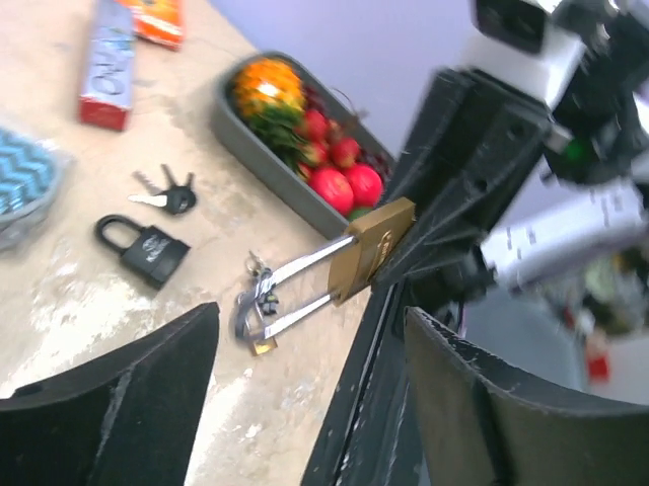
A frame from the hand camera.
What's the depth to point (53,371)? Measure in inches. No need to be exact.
13 in

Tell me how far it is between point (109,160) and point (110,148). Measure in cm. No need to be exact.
2 cm

